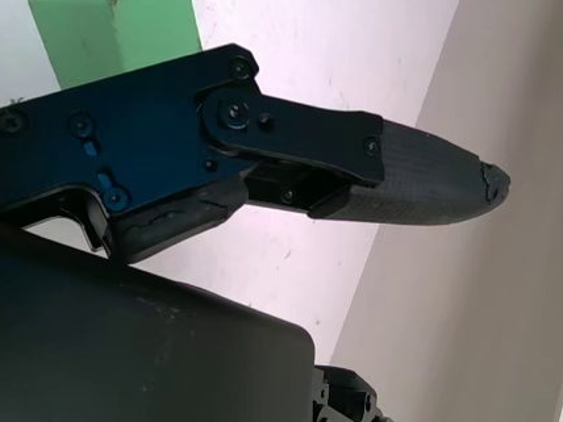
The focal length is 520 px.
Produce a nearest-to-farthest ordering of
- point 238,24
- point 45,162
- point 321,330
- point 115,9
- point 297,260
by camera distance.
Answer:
1. point 45,162
2. point 115,9
3. point 238,24
4. point 297,260
5. point 321,330

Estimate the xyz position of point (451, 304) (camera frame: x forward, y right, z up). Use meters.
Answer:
(0.787, 0.257, -0.141)

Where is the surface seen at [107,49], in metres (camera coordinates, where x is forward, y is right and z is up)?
(0.204, -0.070, 0.065)

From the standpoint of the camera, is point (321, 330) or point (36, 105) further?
point (321, 330)

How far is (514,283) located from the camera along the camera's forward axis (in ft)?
2.537

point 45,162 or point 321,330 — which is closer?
point 45,162

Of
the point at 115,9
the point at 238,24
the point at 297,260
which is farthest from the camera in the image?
the point at 297,260

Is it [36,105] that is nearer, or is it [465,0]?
[36,105]

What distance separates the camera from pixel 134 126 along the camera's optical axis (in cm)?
8.3

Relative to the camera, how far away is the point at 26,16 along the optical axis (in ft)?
0.705

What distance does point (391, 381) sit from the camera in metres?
0.727

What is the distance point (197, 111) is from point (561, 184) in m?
0.844

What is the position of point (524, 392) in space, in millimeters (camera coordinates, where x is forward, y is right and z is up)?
(709, 330, -247)

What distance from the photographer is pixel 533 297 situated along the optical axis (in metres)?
0.758

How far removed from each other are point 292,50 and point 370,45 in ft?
0.542

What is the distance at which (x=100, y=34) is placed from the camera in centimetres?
20.1

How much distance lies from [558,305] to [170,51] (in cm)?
70.9

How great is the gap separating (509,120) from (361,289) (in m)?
0.416

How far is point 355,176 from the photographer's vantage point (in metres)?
0.097

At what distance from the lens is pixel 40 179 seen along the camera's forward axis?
0.247 ft

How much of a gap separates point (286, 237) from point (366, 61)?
0.213 meters

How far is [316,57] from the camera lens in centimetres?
44.8

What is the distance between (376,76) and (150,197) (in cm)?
53.9
